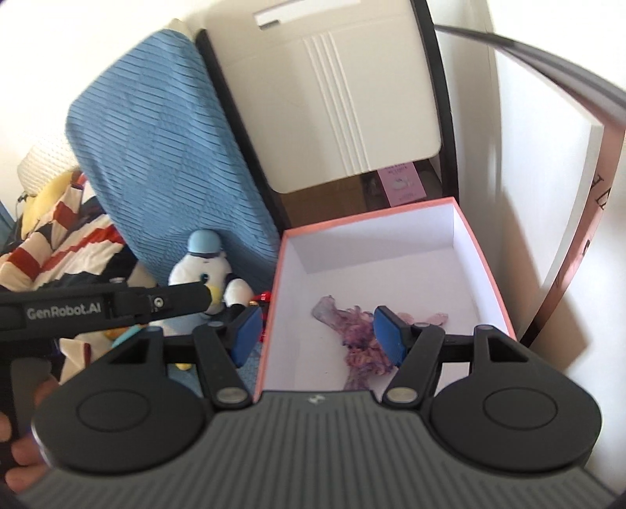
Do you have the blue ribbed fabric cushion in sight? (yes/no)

Yes.

